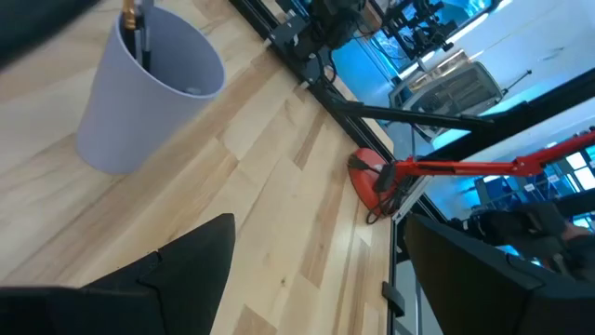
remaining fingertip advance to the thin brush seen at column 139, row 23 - 123 mm
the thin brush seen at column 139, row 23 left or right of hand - Left
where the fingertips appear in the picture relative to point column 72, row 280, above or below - Above
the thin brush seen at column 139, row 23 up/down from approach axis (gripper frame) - 79 mm up
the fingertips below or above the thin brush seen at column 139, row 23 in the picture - Below
